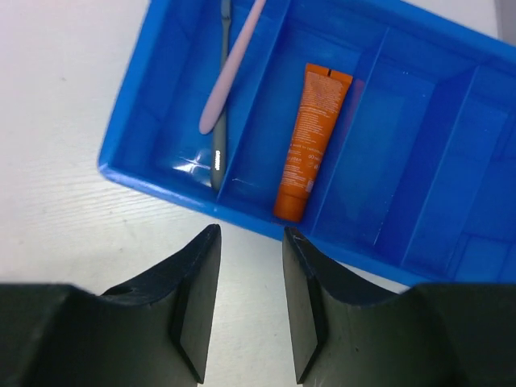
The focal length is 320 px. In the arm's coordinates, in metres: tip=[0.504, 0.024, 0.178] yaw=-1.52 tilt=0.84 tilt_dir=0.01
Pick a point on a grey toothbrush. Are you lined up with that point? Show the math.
Grey toothbrush: pixel (219, 144)
Going straight down, the gripper lands at: (247, 213)
Error right in the picture ≈ -0.026 m
Error up in the picture ≈ 0.059 m
Picture right, in the arm's axes = (cos(yaw), sin(yaw)) = (cos(-1.52), sin(-1.52)) = (0.051, -0.999)
Picture up, in the arm's axes = (-sin(yaw), cos(yaw)) = (0.999, 0.051)
Move = error right · picture right + error up · picture up = -0.026 · (0.051, -0.999) + 0.059 · (0.999, 0.051) = (0.058, 0.029) m
New position = tip + move = (0.504, 0.024) + (0.058, 0.029) = (0.562, 0.053) m
Length of the move = √(0.058² + 0.029²) = 0.065 m
Lined up (within 0.02 m)? 0.065 ≥ 0.02, so no
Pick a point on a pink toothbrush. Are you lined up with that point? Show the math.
Pink toothbrush: pixel (219, 94)
Going straight down, the gripper lands at: (247, 213)
Error right in the picture ≈ -0.024 m
Error up in the picture ≈ 0.101 m
Picture right, in the arm's axes = (cos(yaw), sin(yaw)) = (cos(-1.52), sin(-1.52)) = (0.051, -0.999)
Picture up, in the arm's axes = (-sin(yaw), cos(yaw)) = (0.999, 0.051)
Move = error right · picture right + error up · picture up = -0.024 · (0.051, -0.999) + 0.101 · (0.999, 0.051) = (0.100, 0.029) m
New position = tip + move = (0.504, 0.024) + (0.100, 0.029) = (0.604, 0.053) m
Length of the move = √(0.100² + 0.029²) = 0.104 m
Lined up (within 0.02 m)? 0.104 ≥ 0.02, so no
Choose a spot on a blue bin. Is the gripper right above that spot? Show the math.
Blue bin: pixel (413, 201)
Going straight down, the gripper lands at: (247, 213)
Error right in the picture ≈ 0.150 m
Error up in the picture ≈ 0.005 m
Picture right, in the arm's axes = (cos(yaw), sin(yaw)) = (cos(-1.52), sin(-1.52)) = (0.051, -0.999)
Picture up, in the arm's axes = (-sin(yaw), cos(yaw)) = (0.999, 0.051)
Move = error right · picture right + error up · picture up = 0.150 · (0.051, -0.999) + 0.005 · (0.999, 0.051) = (0.013, -0.150) m
New position = tip + move = (0.504, 0.024) + (0.013, -0.150) = (0.517, -0.126) m
Length of the move = √(0.013² + (-0.150)²) = 0.151 m
Lined up (within 0.02 m)? 0.151 ≥ 0.02, so no
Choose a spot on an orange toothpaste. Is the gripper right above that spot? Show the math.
Orange toothpaste: pixel (326, 86)
Going straight down, the gripper lands at: (247, 213)
Error right in the picture ≈ 0.075 m
Error up in the picture ≈ 0.112 m
Picture right, in the arm's axes = (cos(yaw), sin(yaw)) = (cos(-1.52), sin(-1.52)) = (0.051, -0.999)
Picture up, in the arm's axes = (-sin(yaw), cos(yaw)) = (0.999, 0.051)
Move = error right · picture right + error up · picture up = 0.075 · (0.051, -0.999) + 0.112 · (0.999, 0.051) = (0.116, -0.069) m
New position = tip + move = (0.504, 0.024) + (0.116, -0.069) = (0.620, -0.045) m
Length of the move = √(0.116² + (-0.069)²) = 0.135 m
Lined up (within 0.02 m)? 0.135 ≥ 0.02, so no
